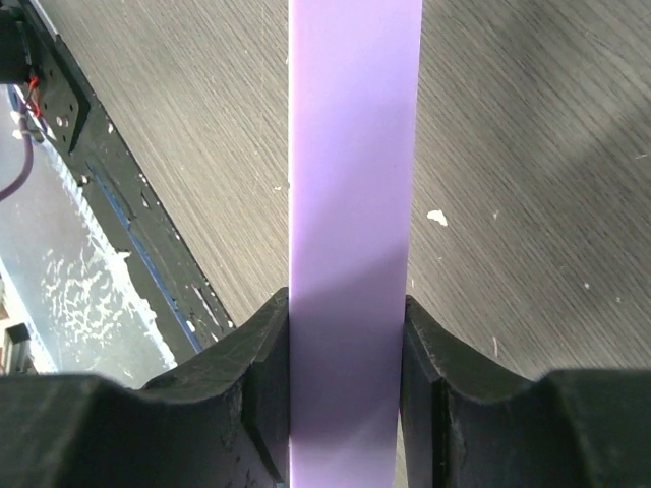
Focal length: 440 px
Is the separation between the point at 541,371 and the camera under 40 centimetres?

Yes

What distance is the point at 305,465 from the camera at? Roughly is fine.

Around 12 centimetres

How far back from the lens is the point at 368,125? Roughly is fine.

Around 10 centimetres

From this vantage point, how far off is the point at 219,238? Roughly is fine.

Around 32 centimetres

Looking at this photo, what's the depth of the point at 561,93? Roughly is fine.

Around 15 centimetres

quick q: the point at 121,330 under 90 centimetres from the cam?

Yes

